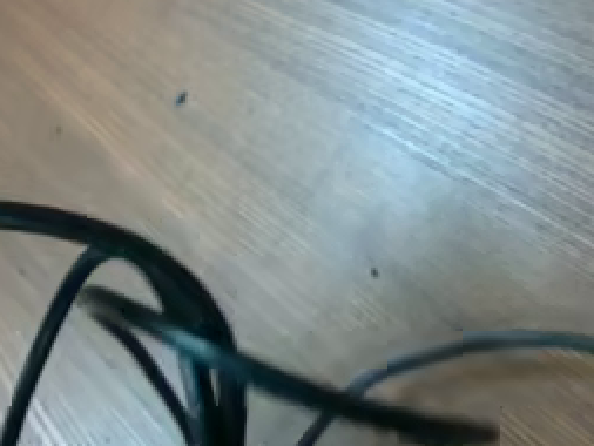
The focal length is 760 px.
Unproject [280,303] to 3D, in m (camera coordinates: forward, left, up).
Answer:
(0.360, 0.007, -0.038)

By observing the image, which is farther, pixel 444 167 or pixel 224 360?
pixel 444 167

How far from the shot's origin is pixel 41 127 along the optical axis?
1.628ft

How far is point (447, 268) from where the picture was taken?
317 mm

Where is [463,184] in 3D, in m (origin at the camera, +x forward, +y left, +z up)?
(0.322, -0.071, 0.016)

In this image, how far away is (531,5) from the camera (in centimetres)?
32.3

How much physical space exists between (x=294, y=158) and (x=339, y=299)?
0.249ft

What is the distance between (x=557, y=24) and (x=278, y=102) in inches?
5.55

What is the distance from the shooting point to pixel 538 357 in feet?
0.945

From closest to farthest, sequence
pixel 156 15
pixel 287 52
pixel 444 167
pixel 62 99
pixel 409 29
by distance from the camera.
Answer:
pixel 444 167
pixel 409 29
pixel 287 52
pixel 156 15
pixel 62 99

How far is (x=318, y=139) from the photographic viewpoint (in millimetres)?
370

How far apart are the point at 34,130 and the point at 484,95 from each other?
307 mm

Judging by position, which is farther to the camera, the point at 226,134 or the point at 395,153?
the point at 226,134

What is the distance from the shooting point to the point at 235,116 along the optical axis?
0.404 m

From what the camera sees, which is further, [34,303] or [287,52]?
[34,303]

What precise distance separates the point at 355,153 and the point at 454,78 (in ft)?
0.184

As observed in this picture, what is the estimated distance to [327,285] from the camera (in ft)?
1.141

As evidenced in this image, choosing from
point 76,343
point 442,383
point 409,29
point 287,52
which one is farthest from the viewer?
point 76,343

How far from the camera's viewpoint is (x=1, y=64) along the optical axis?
54.0 centimetres

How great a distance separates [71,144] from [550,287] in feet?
1.014

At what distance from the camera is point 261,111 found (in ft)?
1.293

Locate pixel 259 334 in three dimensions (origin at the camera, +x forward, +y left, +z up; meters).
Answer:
(0.363, 0.018, -0.053)

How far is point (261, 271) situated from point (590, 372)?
15.9 centimetres
